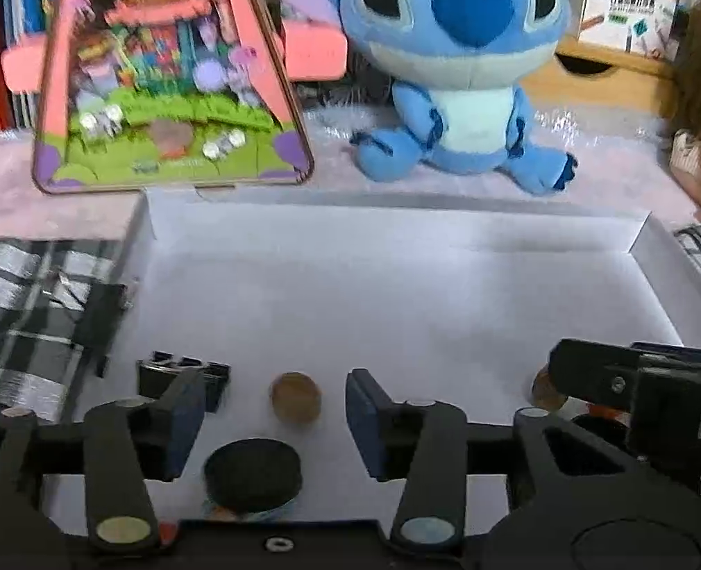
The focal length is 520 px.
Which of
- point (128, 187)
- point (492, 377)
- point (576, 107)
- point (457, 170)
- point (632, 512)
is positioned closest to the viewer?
point (632, 512)

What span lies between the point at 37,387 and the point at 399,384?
0.486ft

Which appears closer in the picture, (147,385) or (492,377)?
(147,385)

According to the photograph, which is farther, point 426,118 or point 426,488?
point 426,118

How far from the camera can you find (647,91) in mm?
424

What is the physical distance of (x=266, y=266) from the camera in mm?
248

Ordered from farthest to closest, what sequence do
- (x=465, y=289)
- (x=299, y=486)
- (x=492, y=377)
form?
(x=465, y=289) > (x=492, y=377) > (x=299, y=486)

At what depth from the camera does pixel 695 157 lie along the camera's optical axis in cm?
38.1

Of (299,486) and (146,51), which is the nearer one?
(299,486)

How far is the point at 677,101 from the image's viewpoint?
0.417 m

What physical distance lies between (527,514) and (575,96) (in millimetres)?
441

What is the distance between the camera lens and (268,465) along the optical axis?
0.164m

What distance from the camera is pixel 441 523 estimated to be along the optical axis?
0.214 ft

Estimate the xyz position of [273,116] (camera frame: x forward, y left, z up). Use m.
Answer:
(0.300, 0.045, 0.102)

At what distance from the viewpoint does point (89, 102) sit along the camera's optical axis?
0.890 feet

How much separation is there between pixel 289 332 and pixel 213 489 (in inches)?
3.26

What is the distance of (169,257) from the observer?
0.243 metres

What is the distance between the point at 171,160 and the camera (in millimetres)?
299

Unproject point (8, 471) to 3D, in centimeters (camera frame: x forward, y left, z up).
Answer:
(6.6, 5.3, -3.1)

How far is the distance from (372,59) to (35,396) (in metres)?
0.270

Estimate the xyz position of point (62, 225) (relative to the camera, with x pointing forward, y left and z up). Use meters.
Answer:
(0.266, 0.166, 0.033)

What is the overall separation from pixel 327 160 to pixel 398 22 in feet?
0.354

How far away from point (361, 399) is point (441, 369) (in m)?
0.108
